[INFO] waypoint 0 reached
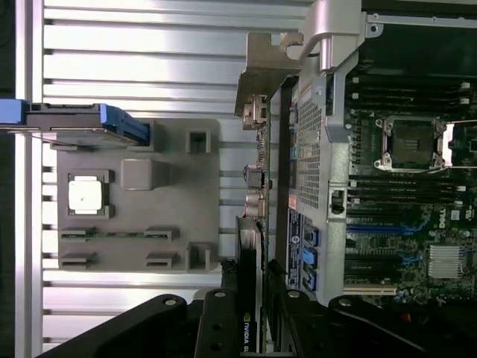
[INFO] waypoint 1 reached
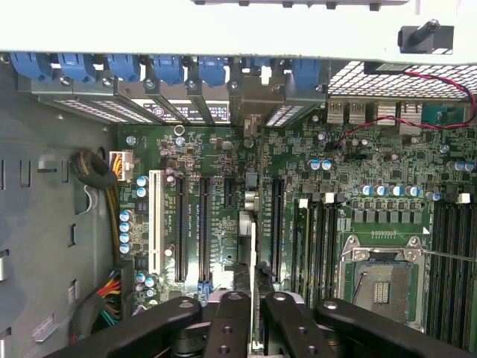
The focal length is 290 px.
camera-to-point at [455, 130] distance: 25.2 centimeters
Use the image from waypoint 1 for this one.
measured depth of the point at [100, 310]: 20.8 centimeters
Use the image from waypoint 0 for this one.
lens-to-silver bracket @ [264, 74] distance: 12.1 centimeters
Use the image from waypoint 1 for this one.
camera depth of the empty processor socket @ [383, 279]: 25.7 centimeters
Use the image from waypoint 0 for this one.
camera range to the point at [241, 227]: 14.8 centimeters
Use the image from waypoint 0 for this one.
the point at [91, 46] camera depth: 39.8 centimeters
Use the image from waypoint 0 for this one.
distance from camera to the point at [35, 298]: 40.7 centimeters
